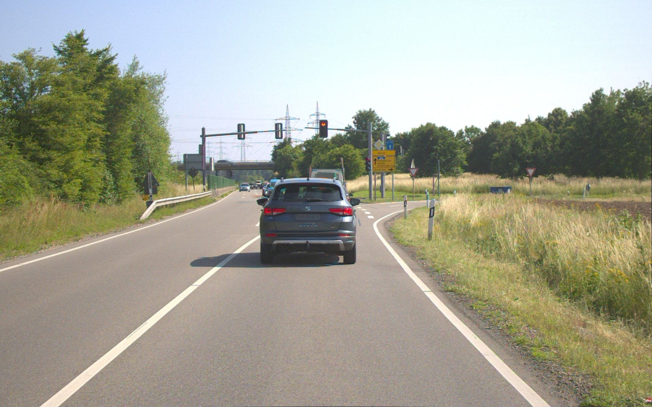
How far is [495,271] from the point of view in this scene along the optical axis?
64.8ft

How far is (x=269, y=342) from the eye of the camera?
439 inches

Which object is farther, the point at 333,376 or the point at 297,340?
the point at 297,340

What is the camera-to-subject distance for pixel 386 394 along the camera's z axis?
8.36 meters

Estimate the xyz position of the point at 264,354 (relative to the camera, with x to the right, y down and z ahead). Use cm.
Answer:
(-53, 136, 1028)

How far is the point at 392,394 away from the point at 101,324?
4969 mm

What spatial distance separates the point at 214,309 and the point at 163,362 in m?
4.09

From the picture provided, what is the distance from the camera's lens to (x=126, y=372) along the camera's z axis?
921 centimetres

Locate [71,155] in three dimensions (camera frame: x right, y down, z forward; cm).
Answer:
(-966, -166, 4445)

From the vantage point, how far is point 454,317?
13278mm

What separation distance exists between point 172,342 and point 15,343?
4.80 feet

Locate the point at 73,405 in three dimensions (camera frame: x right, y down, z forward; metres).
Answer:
(-1.69, 1.39, 7.88)

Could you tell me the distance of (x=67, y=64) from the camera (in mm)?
46143

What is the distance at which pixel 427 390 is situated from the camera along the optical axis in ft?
28.3

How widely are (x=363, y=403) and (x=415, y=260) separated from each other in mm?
14522

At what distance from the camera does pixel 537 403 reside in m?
8.06

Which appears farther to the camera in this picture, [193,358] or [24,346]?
[24,346]

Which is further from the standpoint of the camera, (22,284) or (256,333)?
(22,284)

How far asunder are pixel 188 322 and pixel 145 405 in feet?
15.6

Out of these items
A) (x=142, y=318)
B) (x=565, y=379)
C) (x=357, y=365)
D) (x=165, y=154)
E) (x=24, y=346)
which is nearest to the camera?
(x=565, y=379)

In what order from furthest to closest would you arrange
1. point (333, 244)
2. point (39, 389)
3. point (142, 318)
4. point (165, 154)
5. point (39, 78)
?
point (165, 154)
point (39, 78)
point (333, 244)
point (142, 318)
point (39, 389)

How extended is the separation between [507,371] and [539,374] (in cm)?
26

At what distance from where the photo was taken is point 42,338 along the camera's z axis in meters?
11.2
